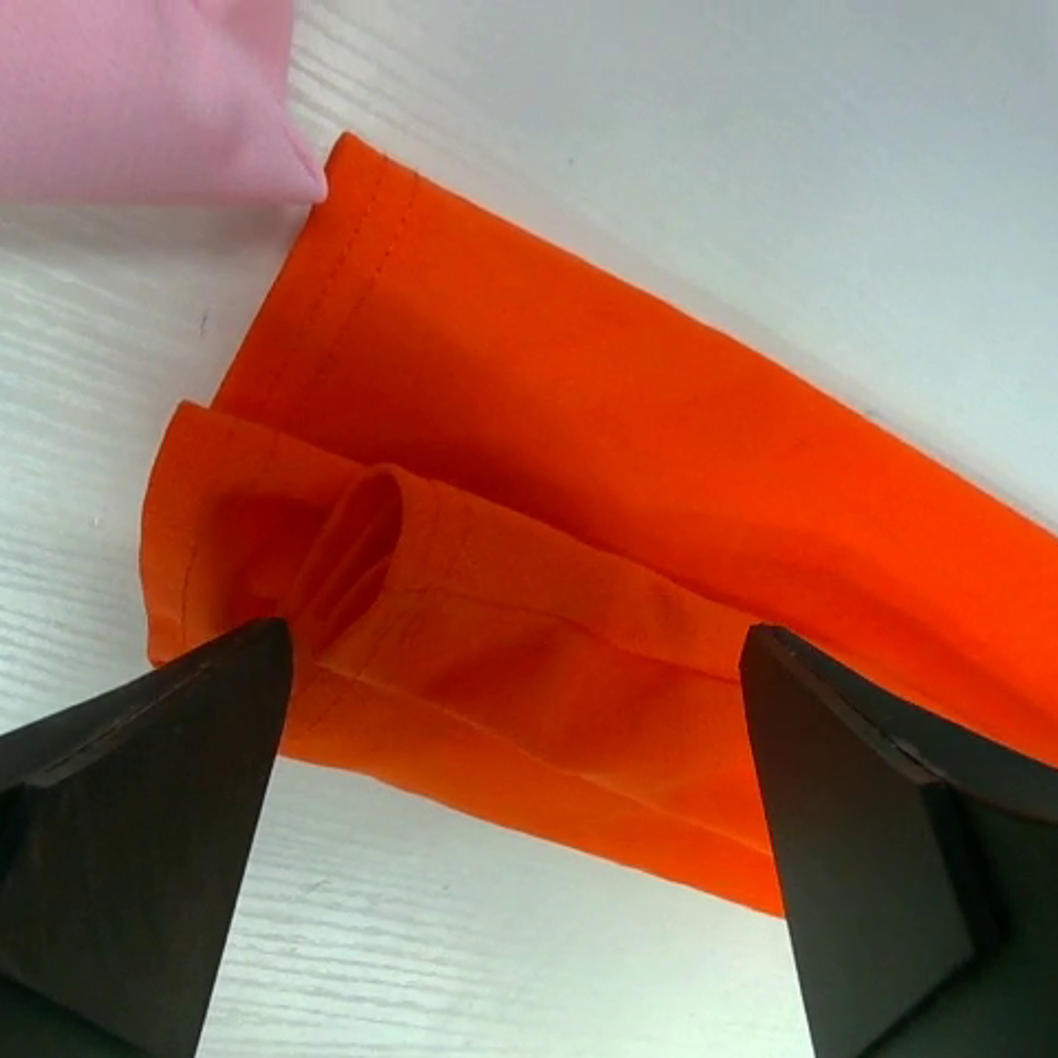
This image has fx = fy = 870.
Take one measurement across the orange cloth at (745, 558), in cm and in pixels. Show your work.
Real size ≈ 12.6 cm
Edges: (591, 851), (830, 399)
Apparent size = √((830 − 591)² + (851 − 399)²) = 511 px
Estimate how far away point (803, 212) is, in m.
0.20
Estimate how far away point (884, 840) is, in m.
0.09
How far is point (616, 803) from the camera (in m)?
0.20
